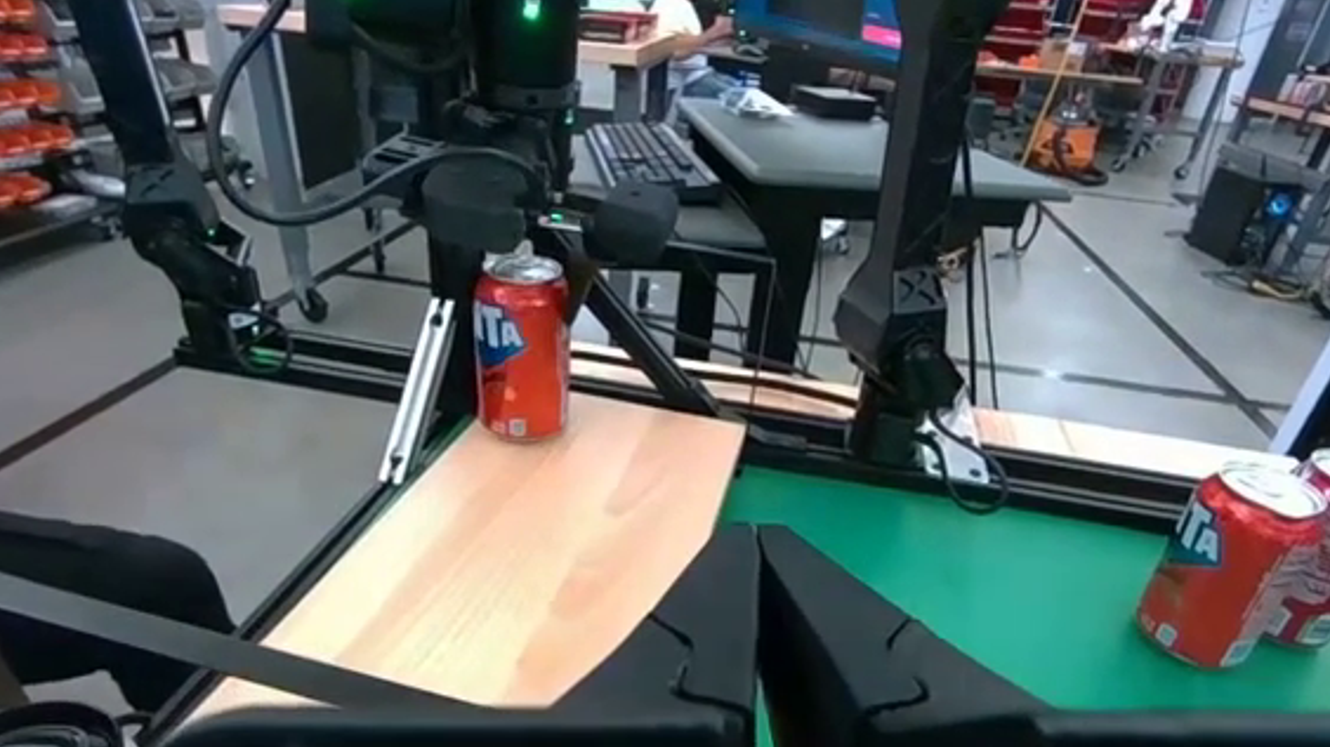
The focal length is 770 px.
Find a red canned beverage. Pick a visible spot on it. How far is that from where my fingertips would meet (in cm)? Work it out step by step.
Where the fingertips would meet: pixel (758, 558), depth ~ 10.9 cm
Red canned beverage: pixel (519, 291), depth ~ 49.1 cm
Forward = object depth - fingertip depth = 49.1 - 10.9 = 38.2 cm
Right of the fingertips ~ -11.6 cm
Down from the fingertips ~ -10.6 cm
Distance = sqrt(forward**2 + right**2 + down**2) = sqrt(38.2**2 + (-11.6)**2 + (-10.6)**2) = 41.3 cm
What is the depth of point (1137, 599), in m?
0.534
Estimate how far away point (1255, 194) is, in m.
4.196
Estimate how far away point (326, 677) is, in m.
0.203
